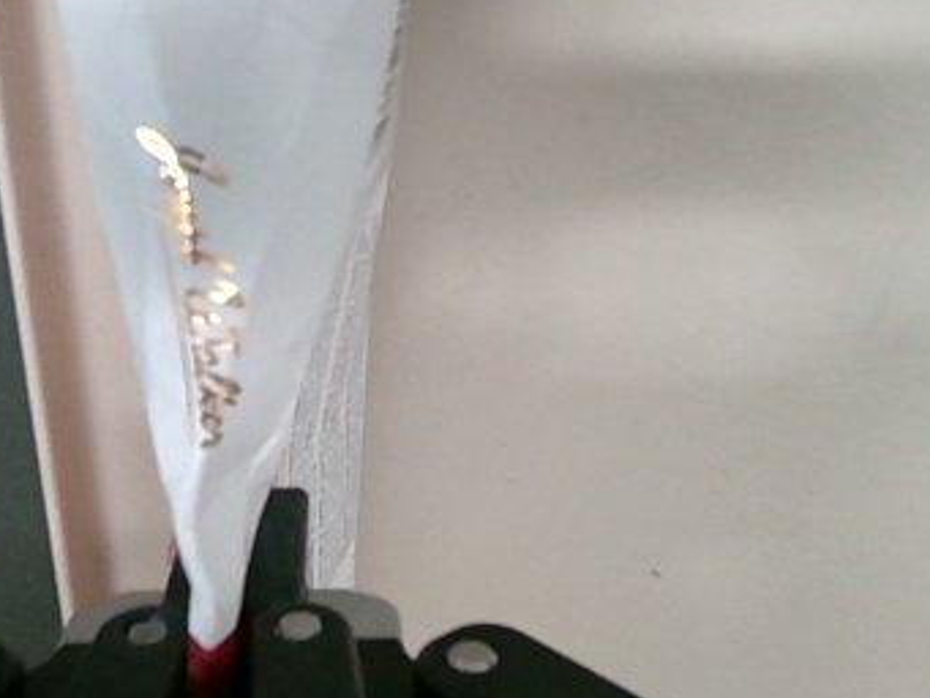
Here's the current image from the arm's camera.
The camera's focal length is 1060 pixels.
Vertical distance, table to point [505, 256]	0.0 cm.
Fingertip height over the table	7.3 cm.
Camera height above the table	22.3 cm.
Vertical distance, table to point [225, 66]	10.6 cm.
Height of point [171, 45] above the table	10.6 cm.
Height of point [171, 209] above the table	10.8 cm.
